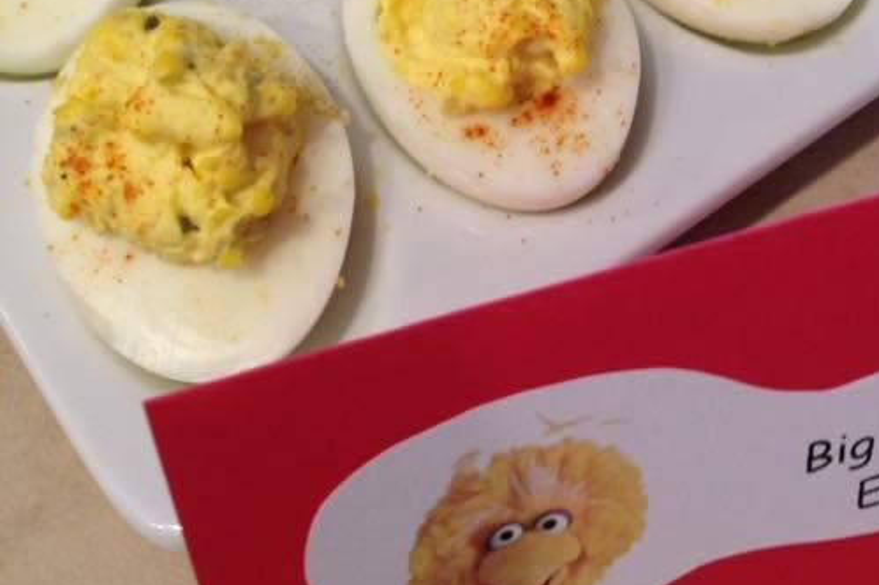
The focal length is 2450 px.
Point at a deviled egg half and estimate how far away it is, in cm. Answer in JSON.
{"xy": [192, 189], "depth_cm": 33.9}
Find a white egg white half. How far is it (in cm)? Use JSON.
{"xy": [201, 293], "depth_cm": 34.6}
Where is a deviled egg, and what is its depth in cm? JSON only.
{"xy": [495, 51], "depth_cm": 36.1}
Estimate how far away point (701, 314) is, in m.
0.306
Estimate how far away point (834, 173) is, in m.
0.405
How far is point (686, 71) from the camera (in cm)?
39.1
